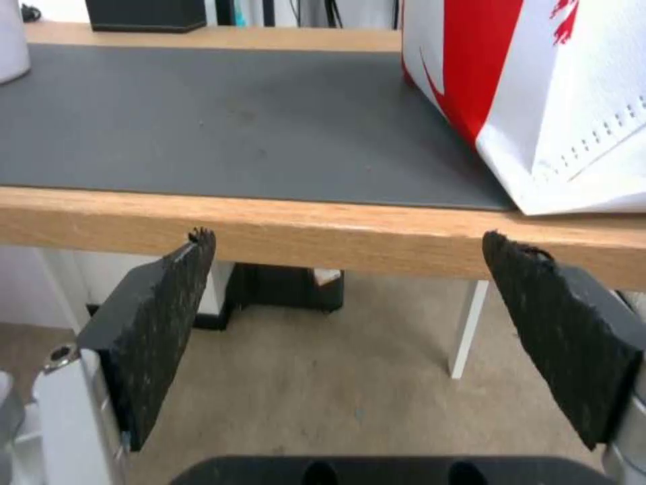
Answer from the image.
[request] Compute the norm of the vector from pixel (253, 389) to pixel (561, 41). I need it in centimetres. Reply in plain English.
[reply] Measured in 3D, the distance from pixel (253, 389) to pixel (561, 41) is 109.3 cm.
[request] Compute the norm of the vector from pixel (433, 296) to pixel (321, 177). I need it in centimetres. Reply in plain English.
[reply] Measured in 3D, the distance from pixel (433, 296) to pixel (321, 177) is 123.0 cm.
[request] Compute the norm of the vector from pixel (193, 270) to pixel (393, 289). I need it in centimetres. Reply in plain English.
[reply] Measured in 3D, the distance from pixel (193, 270) to pixel (393, 289) is 132.5 cm.
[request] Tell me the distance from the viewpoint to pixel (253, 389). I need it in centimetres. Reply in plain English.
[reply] The z-distance from the camera to pixel (253, 389) is 109.4 cm.
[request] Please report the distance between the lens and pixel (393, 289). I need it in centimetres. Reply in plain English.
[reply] Pixel (393, 289) is at a depth of 138.8 cm.
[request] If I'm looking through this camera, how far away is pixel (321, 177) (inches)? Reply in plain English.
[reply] Pixel (321, 177) is at a depth of 9.3 in.
